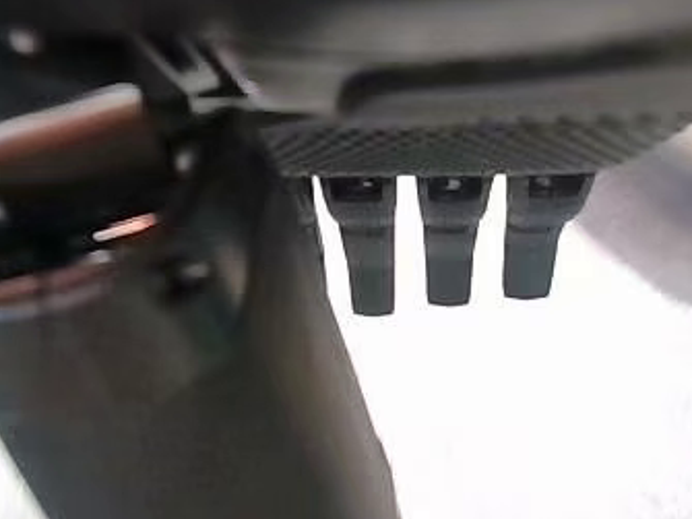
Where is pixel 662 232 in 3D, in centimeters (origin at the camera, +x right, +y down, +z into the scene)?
(37.1, -3.2, 71.7)

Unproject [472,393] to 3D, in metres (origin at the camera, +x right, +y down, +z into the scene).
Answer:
(0.116, 0.123, 0.557)

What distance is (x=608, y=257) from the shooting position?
0.690 metres

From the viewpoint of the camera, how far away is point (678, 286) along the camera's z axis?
651mm

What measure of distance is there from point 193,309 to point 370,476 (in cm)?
3.8

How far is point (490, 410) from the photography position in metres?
0.542

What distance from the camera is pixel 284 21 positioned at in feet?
0.178

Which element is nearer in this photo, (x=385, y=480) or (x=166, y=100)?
(x=166, y=100)

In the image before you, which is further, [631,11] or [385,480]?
[385,480]

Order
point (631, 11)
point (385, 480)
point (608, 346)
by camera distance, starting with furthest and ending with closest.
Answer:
point (608, 346) > point (385, 480) > point (631, 11)

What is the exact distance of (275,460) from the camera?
0.226 ft

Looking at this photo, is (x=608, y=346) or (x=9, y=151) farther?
(x=608, y=346)

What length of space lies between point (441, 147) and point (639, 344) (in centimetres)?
59.7

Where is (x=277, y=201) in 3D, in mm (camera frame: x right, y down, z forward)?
(-7, -6, 69)

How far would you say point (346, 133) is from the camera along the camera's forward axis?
0.233 feet

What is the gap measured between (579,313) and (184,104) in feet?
2.057

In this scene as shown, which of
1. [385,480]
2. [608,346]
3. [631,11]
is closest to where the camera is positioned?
[631,11]

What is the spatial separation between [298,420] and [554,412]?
1.701 ft

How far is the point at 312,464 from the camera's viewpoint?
72mm

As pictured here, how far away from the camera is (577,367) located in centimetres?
57.4

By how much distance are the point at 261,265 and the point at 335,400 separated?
21mm

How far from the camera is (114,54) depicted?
0.058 m
